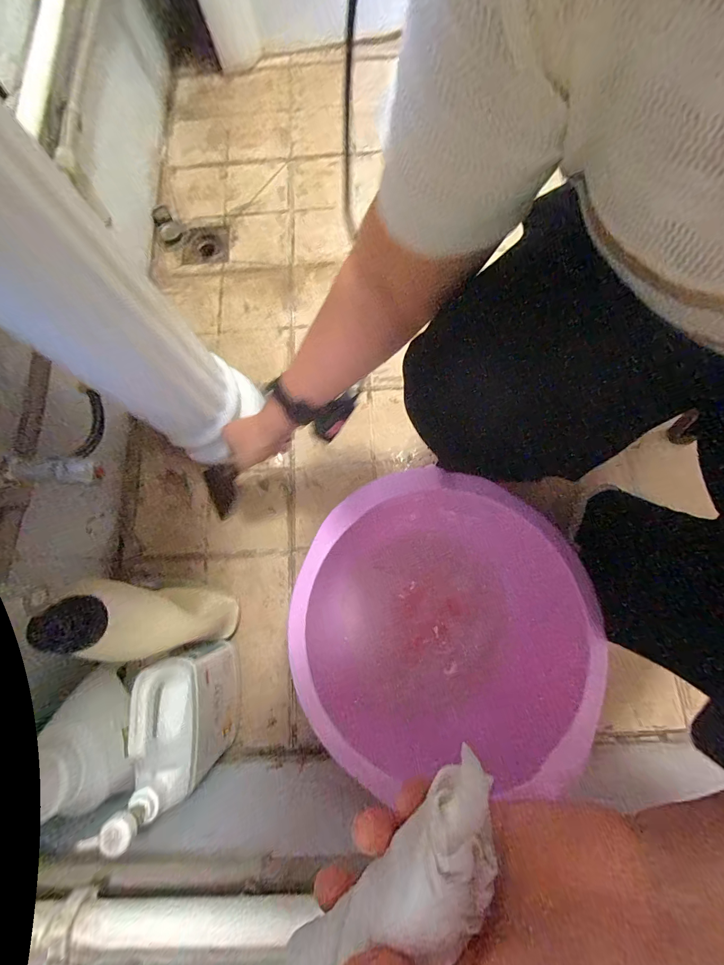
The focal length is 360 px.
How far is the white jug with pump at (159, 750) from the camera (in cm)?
43.4
